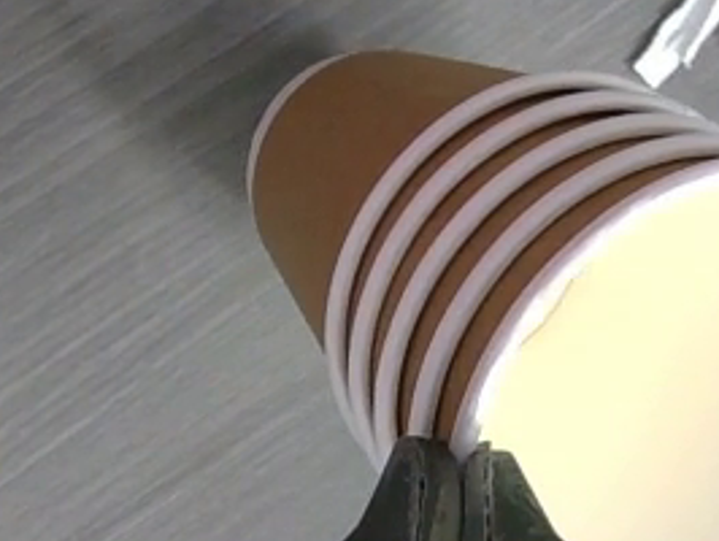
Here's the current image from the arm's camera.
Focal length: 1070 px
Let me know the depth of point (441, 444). approximately 13.6 centimetres
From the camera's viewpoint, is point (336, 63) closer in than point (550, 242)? nope
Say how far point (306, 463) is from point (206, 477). approximately 3.2 centimetres
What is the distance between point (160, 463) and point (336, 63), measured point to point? approximately 13.3 centimetres
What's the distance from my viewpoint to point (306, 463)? approximately 34.2 centimetres
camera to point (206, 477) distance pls approximately 33.2 centimetres
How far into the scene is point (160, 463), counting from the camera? approximately 32.6 centimetres
